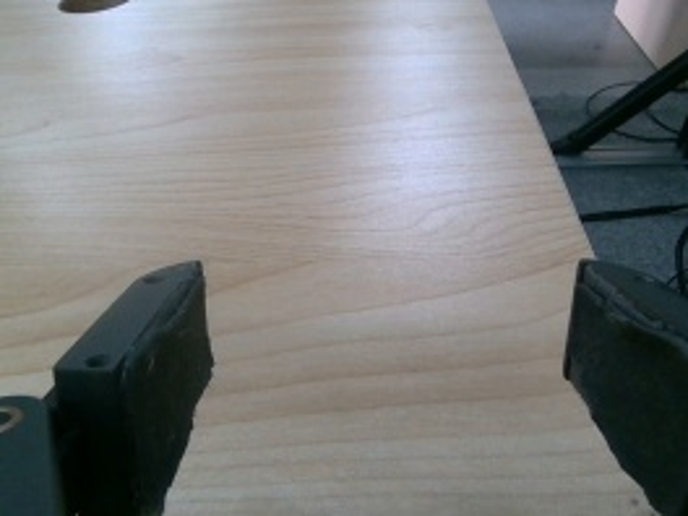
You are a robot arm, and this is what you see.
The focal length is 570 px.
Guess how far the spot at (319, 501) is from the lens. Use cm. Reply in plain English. The camera is separated from the spot at (319, 501) by 12.3cm.
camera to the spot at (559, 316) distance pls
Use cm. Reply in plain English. The distance between the lens and the spot at (559, 316) is 15.8cm.
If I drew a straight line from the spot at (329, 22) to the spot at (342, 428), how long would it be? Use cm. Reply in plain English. The actual distance between the spot at (329, 22) and the spot at (342, 428) is close to 25.7cm.
